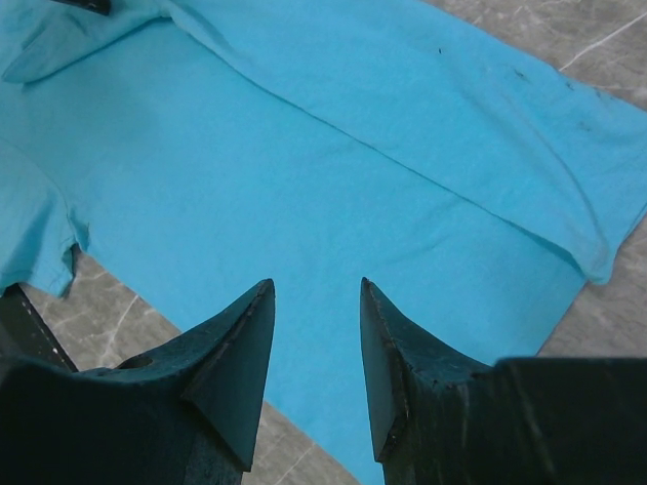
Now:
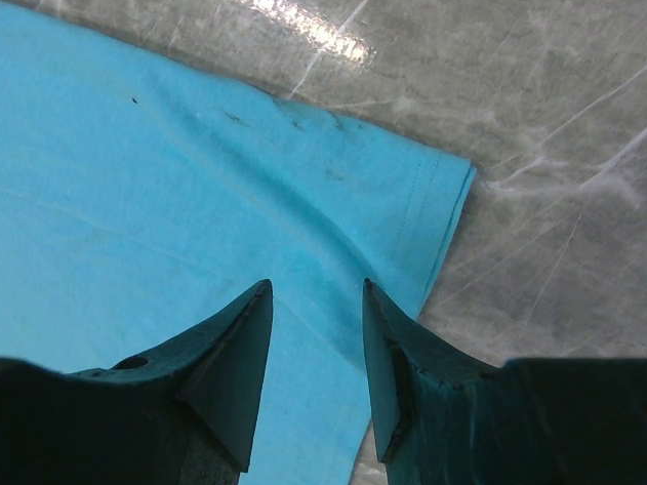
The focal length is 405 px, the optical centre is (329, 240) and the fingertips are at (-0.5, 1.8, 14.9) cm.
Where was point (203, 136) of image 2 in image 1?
[485, 84]
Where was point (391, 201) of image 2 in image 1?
[624, 151]
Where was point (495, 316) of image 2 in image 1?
out of view
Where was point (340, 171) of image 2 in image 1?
[591, 124]
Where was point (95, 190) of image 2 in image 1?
[368, 110]
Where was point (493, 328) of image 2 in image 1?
out of view
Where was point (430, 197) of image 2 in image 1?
out of view
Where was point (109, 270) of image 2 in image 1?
[348, 176]
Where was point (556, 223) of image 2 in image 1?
out of view
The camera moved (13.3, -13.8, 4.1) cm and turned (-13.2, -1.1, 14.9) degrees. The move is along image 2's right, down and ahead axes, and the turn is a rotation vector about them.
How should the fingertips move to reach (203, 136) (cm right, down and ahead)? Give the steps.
Match in image 1: (485, 84)
Lens distortion: small
Corrected for the turn = (485, 84) rotated by (13.2, 1.1, -14.9) degrees = (451, -81)
Shift in x = 451 - 203 = 248 px
Pixels from centre = 451 - 329 = 122 px
Depth = (focal length * move right - pixels from centre * move ahead) / shift = (405 * 13.3 - 122 * 4.1) / 248 = (5386.5 - 500.2) / 248 = 4886.3 / 248 = 19.7 cm
Right of the camera = (x - centre x) * depth / focal length = (203 - 329) * 19.7 / 405 = -6.1 cm
Down from the camera = (y - centre y) * depth / focal length = (136 - 240) * 19.7 / 405 = -5.1 cm
Offset = (right, down, depth) - fingertips = (-6.1, -5.1, 19.7) - (-0.5, 1.8, 14.9) = (-5.6, -6.9, 4.8) cm
Between the fingers? no
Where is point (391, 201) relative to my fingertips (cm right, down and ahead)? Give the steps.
Match in image 1: (624, 151)
Lens distortion: small
Corrected for the turn = (624, 151) rotated by (13.2, 1.1, -14.9) degrees = (619, -42)
Shift in y = -42 - 201 = -243 px
Pixels from centre = -42 - 240 = -282 px
Depth = (focal length * move down - pixels from centre * move ahead) / shift = (405 * (-13.8) - (-282) * 4.1) / (-243) = (-5589 - (-1156.2)) / (-243) = -4432.8 / (-243) = 18.2 cm
Right of the camera = (x - centre x) * depth / focal length = (391 - 329) * 18.2 / 405 = 2.8 cm
Down from the camera = (y - centre y) * depth / focal length = (201 - 240) * 18.2 / 405 = -1.8 cm
Offset = (right, down, depth) - fingertips = (2.8, -1.8, 18.2) - (-0.5, 1.8, 14.9) = (3.3, -3.6, 3.3) cm
Between the fingers? no
